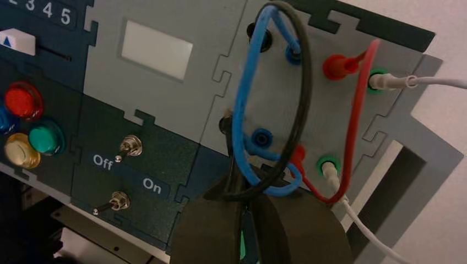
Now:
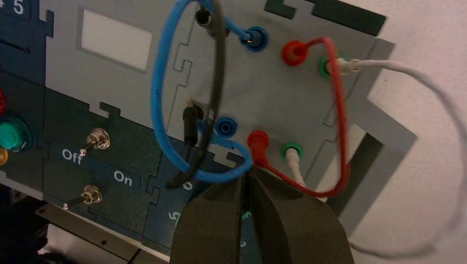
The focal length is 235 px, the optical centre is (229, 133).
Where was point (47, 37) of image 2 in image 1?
[90, 46]
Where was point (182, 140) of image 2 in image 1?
[215, 150]
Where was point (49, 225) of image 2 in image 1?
[64, 229]
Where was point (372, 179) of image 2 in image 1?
[412, 197]
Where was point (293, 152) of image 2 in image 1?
[331, 166]
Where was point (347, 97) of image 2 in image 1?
[389, 112]
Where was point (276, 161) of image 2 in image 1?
[312, 174]
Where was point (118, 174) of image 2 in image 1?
[148, 181]
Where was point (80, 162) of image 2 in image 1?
[110, 168]
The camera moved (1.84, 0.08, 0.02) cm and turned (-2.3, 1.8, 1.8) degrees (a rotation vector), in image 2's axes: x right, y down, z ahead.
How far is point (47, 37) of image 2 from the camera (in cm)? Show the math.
Match in image 1: (90, 46)
Lens distortion: small
With the camera's turn undone = (90, 46) rotated by (2.3, -1.8, -1.8) degrees = (75, 38)
Parallax in x = 75 - 47 = 28 px
Pixels from centre = 75 - 229 = -154 px
Depth = (focal length * move right - pixels from centre * move ahead) / parallax = (235 * 1.84 - (-154) * 0.02) / 28 = (432.4 - (-3.08)) / 28 = 435.48 / 28 = 15.6 cm
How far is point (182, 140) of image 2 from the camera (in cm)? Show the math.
Match in image 1: (215, 150)
Lens distortion: small
With the camera's turn undone = (215, 150) rotated by (2.3, -1.8, -1.8) degrees = (208, 141)
Parallax in x = 208 - 182 = 26 px
Pixels from centre = 208 - 229 = -21 px
Depth = (focal length * move right - pixels from centre * move ahead) / parallax = (235 * 1.84 - (-21) * 0.02) / 26 = (432.4 - (-0.42)) / 26 = 432.82 / 26 = 16.6 cm
